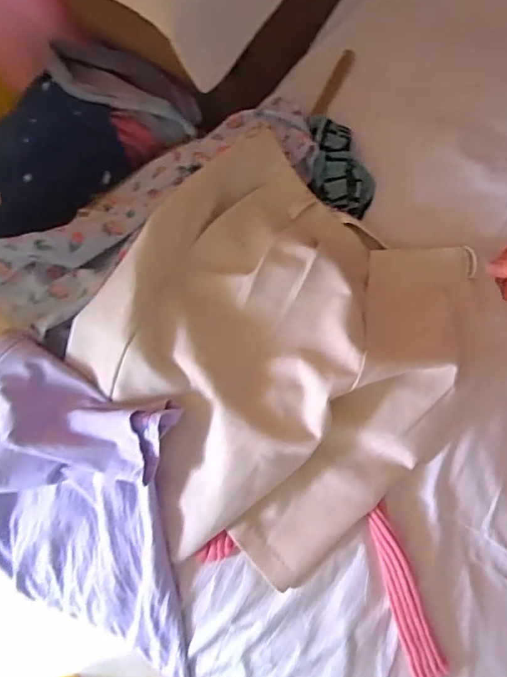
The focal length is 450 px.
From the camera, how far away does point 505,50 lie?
0.651 meters

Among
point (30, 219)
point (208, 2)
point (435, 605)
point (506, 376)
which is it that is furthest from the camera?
point (208, 2)

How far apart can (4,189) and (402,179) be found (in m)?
0.506

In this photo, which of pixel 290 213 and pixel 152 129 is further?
pixel 152 129

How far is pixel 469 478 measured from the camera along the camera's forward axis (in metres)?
0.466

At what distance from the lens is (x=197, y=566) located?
19.28 inches

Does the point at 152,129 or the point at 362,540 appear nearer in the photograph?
the point at 362,540

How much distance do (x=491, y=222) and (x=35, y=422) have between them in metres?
0.590

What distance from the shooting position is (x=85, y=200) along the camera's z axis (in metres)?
0.614

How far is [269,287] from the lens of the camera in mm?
499

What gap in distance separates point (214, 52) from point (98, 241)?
46.3cm

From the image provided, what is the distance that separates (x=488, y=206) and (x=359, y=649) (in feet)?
1.803

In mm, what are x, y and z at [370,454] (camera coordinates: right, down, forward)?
(127, 126, 471)

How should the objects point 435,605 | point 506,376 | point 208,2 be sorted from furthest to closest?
point 208,2 > point 506,376 > point 435,605

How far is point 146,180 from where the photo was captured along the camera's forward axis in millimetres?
600

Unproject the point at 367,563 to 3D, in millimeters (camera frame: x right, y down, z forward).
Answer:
(121, 238, 452)

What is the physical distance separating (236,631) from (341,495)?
0.185 m

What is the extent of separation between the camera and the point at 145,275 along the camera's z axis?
0.481 metres

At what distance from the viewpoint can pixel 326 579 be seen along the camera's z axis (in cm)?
46.0

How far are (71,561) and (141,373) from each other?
0.250 m

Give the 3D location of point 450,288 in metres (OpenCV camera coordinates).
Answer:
(0.235, -0.059, 0.519)

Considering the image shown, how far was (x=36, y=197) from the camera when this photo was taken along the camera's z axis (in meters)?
0.609

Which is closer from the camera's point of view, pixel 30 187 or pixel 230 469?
pixel 230 469
